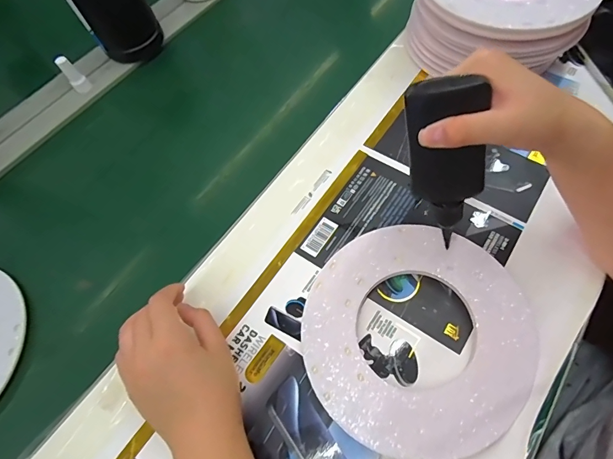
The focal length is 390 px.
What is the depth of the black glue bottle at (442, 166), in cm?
28.6
